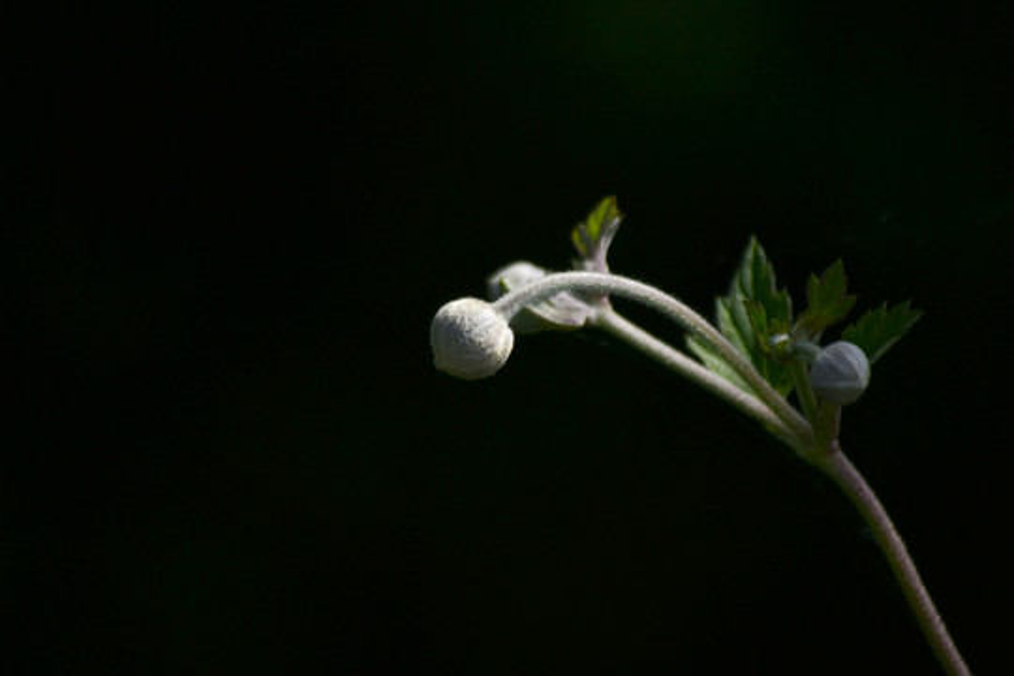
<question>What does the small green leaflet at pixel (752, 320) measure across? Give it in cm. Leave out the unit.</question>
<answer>1.5</answer>
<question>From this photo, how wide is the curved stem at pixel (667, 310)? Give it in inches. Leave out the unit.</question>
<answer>0.1</answer>
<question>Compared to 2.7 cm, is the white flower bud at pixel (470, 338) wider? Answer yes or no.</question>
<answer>no</answer>
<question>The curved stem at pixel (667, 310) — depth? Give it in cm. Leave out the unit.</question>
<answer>20.2</answer>
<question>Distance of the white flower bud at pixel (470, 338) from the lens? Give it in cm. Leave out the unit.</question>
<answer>20.1</answer>
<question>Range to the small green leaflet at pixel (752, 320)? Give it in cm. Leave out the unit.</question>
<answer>21.1</answer>
